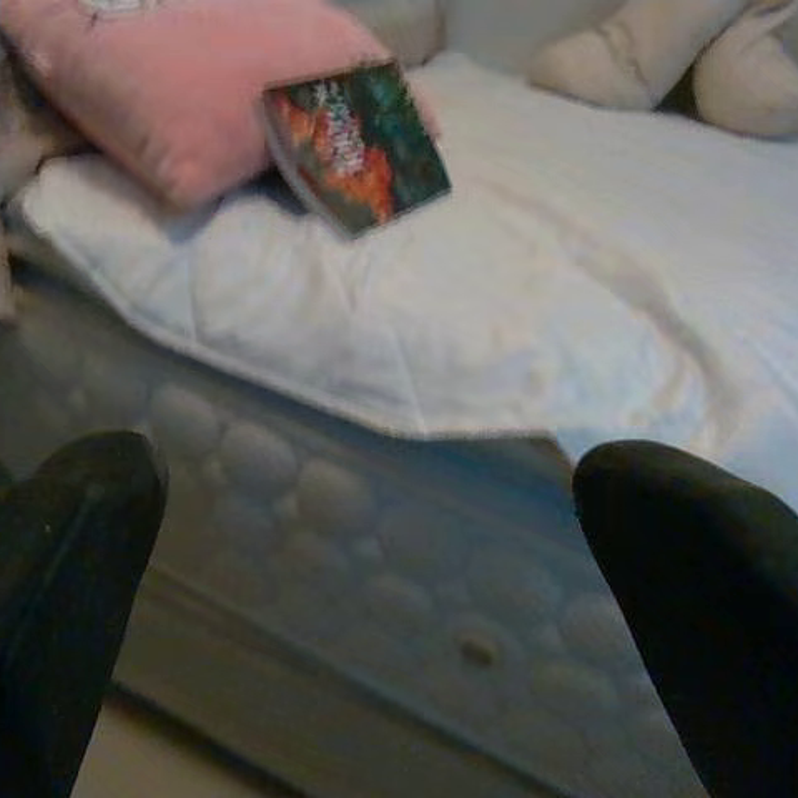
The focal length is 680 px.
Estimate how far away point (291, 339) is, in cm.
49.6
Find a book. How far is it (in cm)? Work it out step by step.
Location: (354, 145)
Edge pixels: (322, 78), (387, 222)
Apparent size = sqrt((387 - 322)**2 + (222 - 78)**2) = 158 px
Actual size ~ 13.8 cm
Depth = focal length * actual size / apparent size = 680 * 13.8 / 158 = 59.4 cm
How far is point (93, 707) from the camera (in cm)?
7.6
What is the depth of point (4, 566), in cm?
6.3
